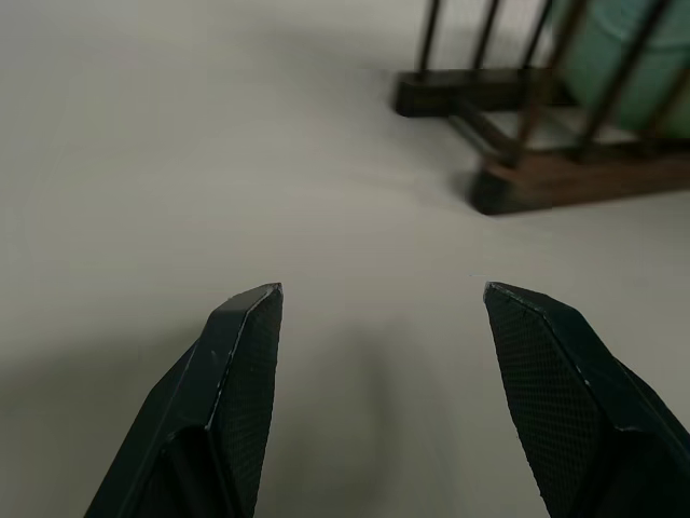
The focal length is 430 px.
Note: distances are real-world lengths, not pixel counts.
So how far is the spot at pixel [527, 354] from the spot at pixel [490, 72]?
Around 24.2 cm, point to point.
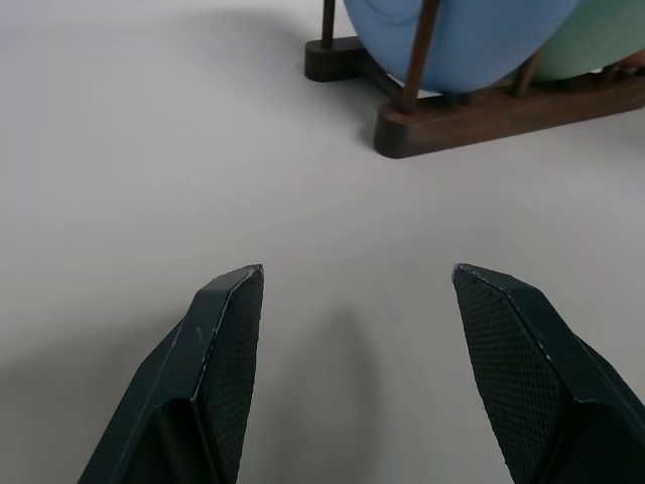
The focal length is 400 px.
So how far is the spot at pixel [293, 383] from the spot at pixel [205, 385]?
Around 4.8 cm, point to point.
